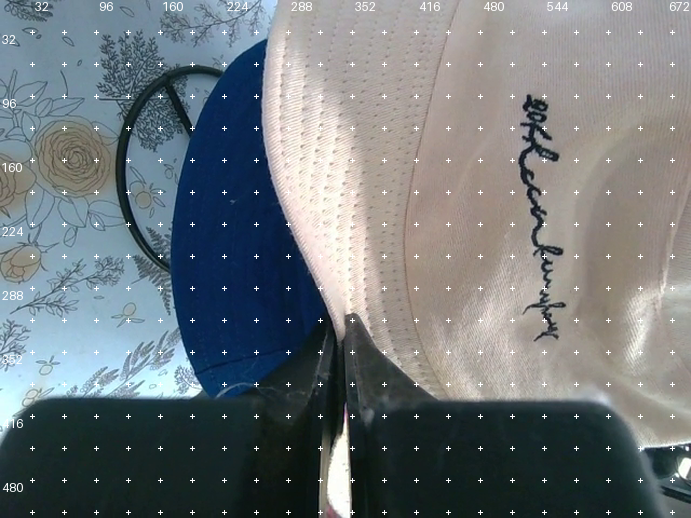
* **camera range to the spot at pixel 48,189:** 8in.
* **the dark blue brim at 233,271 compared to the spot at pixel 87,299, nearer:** The dark blue brim at 233,271.
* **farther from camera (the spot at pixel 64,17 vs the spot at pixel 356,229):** The spot at pixel 64,17.
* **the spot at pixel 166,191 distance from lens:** 10in.
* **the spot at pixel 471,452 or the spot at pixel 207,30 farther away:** The spot at pixel 207,30.
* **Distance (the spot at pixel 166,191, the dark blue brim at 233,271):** 6in.
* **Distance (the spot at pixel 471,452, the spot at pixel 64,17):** 10in.
